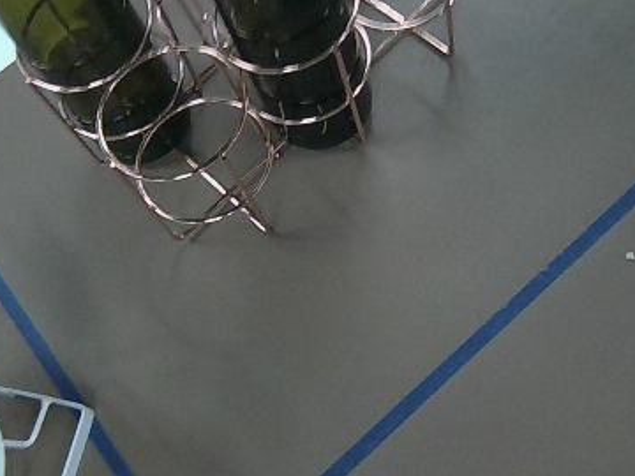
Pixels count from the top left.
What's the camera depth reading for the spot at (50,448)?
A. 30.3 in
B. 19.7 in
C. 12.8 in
B
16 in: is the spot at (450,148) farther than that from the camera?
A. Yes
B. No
A
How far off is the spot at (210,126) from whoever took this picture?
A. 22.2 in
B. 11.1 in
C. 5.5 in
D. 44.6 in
A
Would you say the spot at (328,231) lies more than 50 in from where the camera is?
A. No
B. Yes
A
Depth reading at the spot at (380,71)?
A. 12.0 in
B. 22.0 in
B
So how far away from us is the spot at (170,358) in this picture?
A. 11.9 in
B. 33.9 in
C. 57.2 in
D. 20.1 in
D
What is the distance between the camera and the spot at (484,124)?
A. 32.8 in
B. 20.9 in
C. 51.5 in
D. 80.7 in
B
